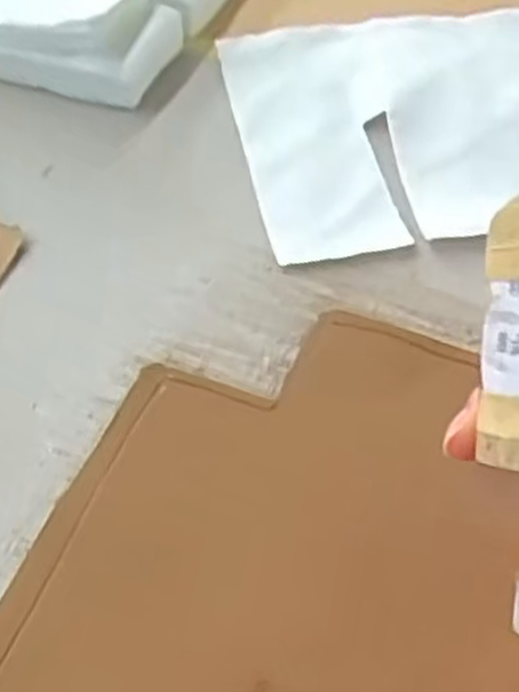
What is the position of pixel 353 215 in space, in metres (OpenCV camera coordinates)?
(0.043, -0.058, 0.422)

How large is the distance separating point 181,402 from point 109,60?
0.188m

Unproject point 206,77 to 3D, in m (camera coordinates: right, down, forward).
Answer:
(-0.026, -0.132, 0.479)

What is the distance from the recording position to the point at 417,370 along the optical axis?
1.164ft

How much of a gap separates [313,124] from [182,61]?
84 mm

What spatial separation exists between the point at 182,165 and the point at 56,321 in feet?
0.350

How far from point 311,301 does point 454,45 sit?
0.636 ft

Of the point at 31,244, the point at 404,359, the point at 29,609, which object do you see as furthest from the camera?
the point at 31,244

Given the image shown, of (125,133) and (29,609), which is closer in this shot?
(29,609)

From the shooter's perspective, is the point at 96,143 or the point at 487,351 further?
the point at 96,143

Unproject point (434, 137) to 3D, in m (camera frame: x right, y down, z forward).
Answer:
(0.083, -0.096, 0.443)

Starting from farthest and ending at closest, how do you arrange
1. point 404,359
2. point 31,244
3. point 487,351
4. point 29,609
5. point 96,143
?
1. point 96,143
2. point 31,244
3. point 404,359
4. point 29,609
5. point 487,351

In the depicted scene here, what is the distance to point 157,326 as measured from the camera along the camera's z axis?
370 millimetres

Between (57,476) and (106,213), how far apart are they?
13.7 centimetres

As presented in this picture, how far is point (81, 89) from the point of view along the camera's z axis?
46.3cm

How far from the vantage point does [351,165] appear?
0.439 m

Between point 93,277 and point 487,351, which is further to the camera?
point 93,277

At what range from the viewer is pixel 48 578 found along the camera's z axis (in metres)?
0.291

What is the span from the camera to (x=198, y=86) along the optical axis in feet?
1.551

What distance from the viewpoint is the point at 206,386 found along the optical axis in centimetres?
35.2

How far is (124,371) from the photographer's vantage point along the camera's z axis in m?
0.356

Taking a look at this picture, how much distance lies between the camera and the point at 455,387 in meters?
0.347

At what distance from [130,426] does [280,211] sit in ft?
0.451
